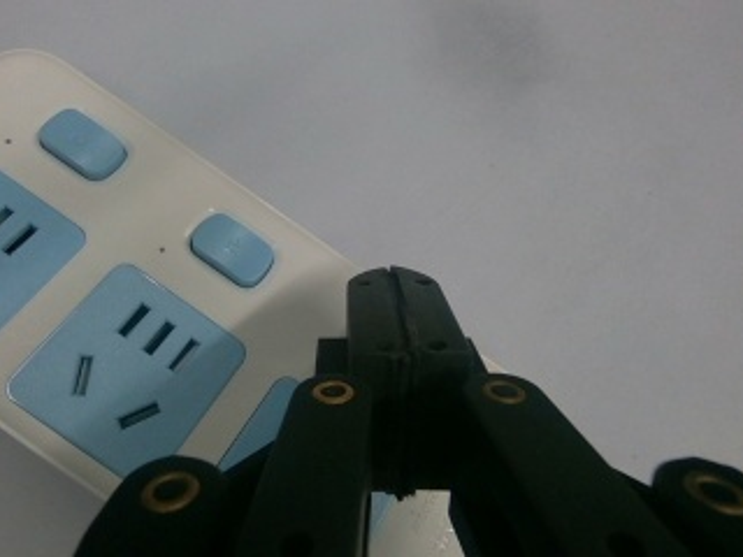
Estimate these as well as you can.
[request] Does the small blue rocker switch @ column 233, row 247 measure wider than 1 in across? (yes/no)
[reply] no
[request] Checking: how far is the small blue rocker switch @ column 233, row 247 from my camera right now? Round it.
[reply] about 5 in
